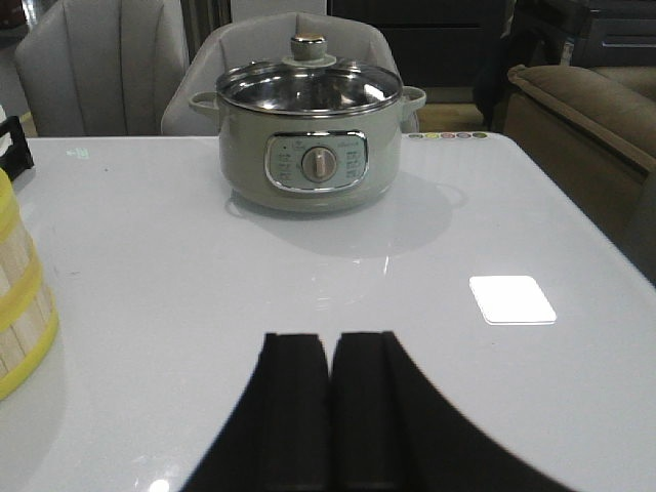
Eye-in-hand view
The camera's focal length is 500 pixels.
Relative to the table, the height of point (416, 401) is 9.9 inches.
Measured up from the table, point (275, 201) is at 1.3 inches.
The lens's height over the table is 12.8 inches.
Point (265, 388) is 9.8 inches above the table.
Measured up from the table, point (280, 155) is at 3.8 inches.
